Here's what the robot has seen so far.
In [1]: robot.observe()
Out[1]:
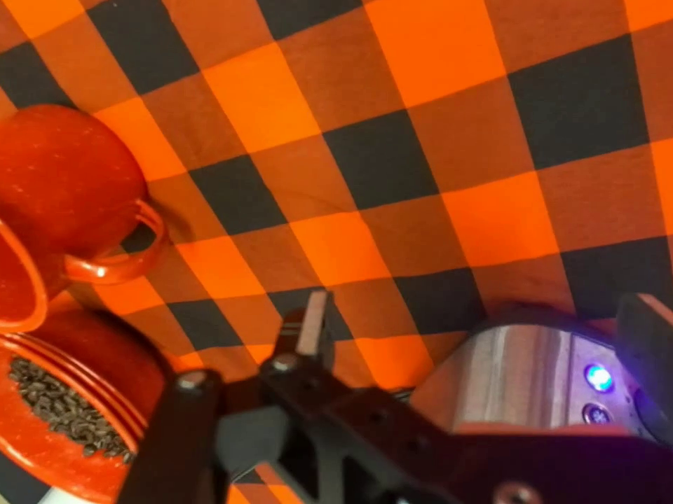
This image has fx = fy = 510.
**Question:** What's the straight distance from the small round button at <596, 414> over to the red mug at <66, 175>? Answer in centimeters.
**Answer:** 23.9 centimetres

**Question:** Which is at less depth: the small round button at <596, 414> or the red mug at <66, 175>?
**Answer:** The small round button

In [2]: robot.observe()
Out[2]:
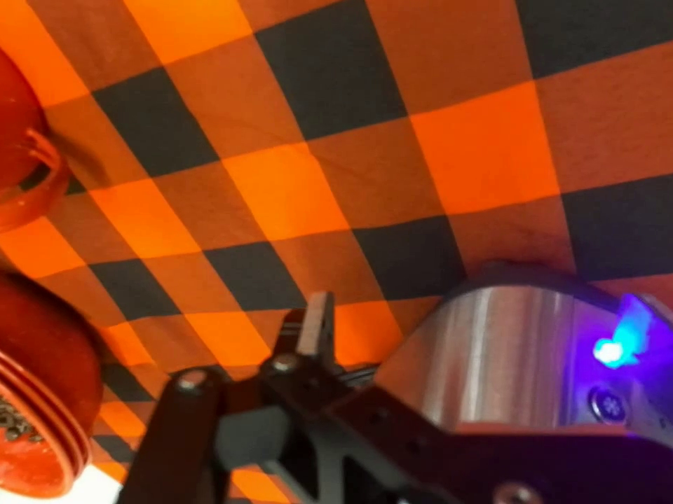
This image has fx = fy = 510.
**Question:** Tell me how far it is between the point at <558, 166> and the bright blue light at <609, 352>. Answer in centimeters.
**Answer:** 5.9 centimetres

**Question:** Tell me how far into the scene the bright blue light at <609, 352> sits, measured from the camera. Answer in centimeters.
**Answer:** 13.6 centimetres

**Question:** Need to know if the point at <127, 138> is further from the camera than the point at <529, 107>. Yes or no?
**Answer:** Yes

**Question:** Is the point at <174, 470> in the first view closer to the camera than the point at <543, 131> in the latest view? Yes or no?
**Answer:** Yes

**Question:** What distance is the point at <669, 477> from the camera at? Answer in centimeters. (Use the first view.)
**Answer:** 7.5 centimetres

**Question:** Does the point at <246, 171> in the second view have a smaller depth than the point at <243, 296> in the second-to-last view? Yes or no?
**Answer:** Yes

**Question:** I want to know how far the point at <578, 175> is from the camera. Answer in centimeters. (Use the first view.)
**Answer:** 18.6 centimetres

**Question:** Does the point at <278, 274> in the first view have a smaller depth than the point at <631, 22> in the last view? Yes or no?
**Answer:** No

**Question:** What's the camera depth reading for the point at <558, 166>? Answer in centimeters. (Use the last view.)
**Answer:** 15.7 centimetres

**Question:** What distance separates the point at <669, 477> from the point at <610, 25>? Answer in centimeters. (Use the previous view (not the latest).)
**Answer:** 13.9 centimetres

